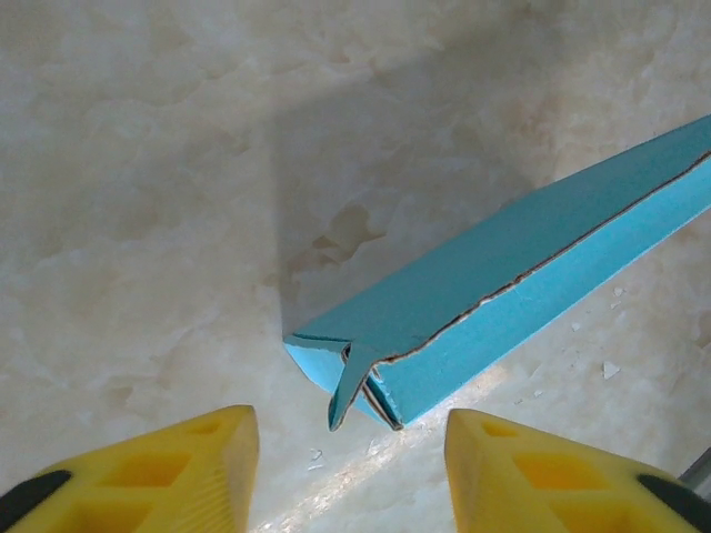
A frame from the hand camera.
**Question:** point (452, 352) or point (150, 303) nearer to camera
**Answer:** point (452, 352)

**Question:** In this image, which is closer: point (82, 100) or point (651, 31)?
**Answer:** point (82, 100)

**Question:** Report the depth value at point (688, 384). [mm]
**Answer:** about 330 mm

